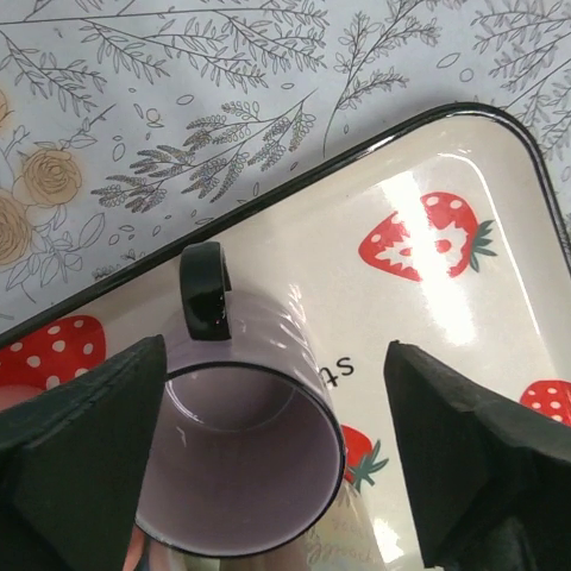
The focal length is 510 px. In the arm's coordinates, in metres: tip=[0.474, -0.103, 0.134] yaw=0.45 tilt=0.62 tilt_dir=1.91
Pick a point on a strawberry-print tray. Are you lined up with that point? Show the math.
Strawberry-print tray: at (407, 240)
Going straight down, the gripper lands at: (261, 270)
Offset right in the picture ≈ 0.074 m
Offset up in the picture ≈ 0.014 m
Picture right, in the arm's axes = (cos(yaw), sin(yaw)) = (cos(0.45), sin(0.45)) = (0.900, 0.435)
Picture up, in the arm's axes = (-sin(yaw), cos(yaw)) = (-0.435, 0.900)
Move = offset right × picture right + offset up × picture up = 0.074 × (0.900, 0.435) + 0.014 × (-0.435, 0.900) = (0.061, 0.045) m
Goal = tip + move = (0.474, -0.103) + (0.061, 0.045) = (0.535, -0.058) m
Distance to move = √(0.061² + 0.045²) = 0.076 m
Lined up (within 0.02 m)? 0.076 ≥ 0.02, so no
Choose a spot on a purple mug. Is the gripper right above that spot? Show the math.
Purple mug: at (246, 463)
Going straight down, the gripper lands at: (261, 270)
Offset right in the picture ≈ -0.010 m
Offset up in the picture ≈ -0.090 m
Picture right, in the arm's axes = (cos(yaw), sin(yaw)) = (cos(0.45), sin(0.45)) = (0.900, 0.435)
Picture up, in the arm's axes = (-sin(yaw), cos(yaw)) = (-0.435, 0.900)
Move = offset right × picture right + offset up × picture up = -0.010 × (0.900, 0.435) + (-0.090) × (-0.435, 0.900) = (0.030, -0.085) m
Goal = tip + move = (0.474, -0.103) + (0.030, -0.085) = (0.504, -0.188) m
Distance to move = √(0.030² + (-0.085)²) = 0.090 m
Lined up (within 0.02 m)? 0.090 ≥ 0.02, so no
